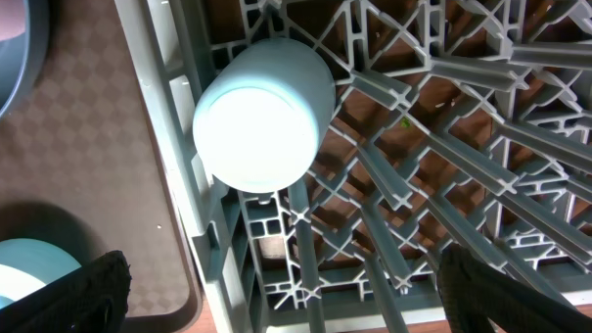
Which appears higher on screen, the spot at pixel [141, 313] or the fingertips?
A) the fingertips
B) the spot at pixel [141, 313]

A

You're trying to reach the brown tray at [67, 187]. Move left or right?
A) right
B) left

B

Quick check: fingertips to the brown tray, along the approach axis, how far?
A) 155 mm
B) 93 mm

A

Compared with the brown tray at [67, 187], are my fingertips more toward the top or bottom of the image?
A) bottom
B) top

A

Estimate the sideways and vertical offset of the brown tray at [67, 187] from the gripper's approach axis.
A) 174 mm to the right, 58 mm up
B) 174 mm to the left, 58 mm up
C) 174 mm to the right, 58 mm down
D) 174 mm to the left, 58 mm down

D

